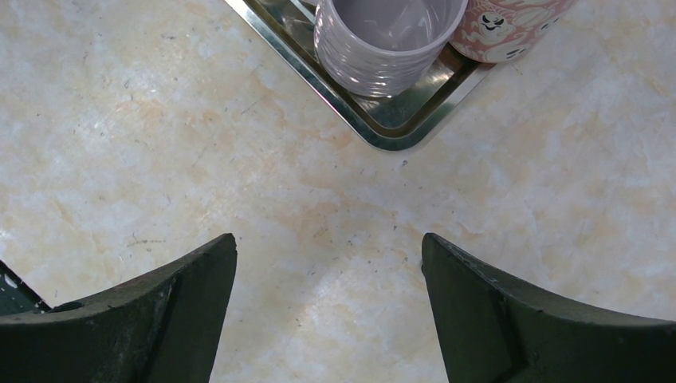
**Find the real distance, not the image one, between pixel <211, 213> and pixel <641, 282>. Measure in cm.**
Approx. 39.7 centimeters

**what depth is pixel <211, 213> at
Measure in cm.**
Approx. 29.4 centimeters

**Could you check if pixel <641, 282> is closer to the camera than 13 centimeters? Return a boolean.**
False

